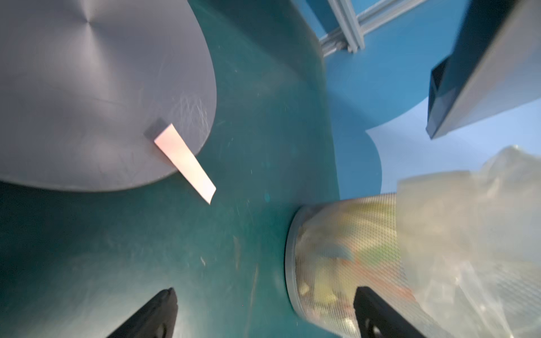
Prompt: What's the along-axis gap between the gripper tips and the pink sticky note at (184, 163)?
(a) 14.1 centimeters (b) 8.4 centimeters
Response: (b)

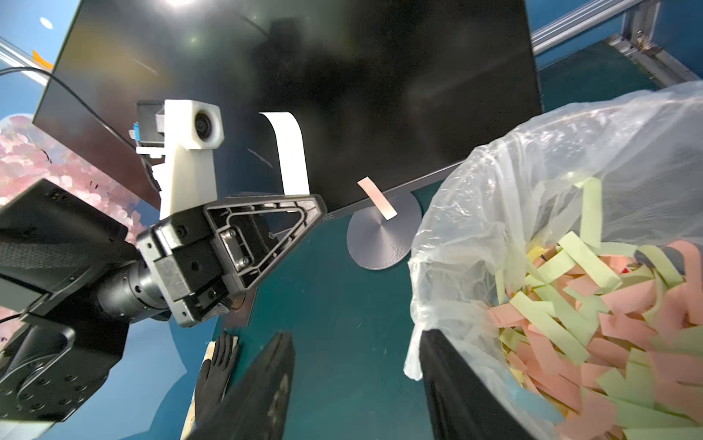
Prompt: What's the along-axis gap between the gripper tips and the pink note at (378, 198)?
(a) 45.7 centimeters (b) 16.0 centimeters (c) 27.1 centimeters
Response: (c)

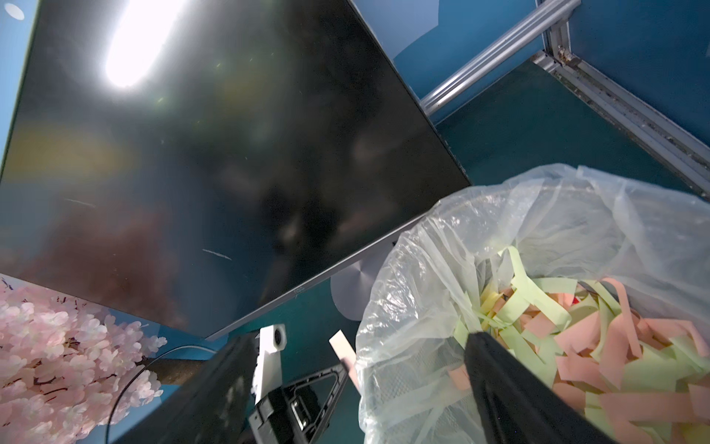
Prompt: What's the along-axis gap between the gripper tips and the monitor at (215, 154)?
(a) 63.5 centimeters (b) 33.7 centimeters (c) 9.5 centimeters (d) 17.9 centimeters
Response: (d)

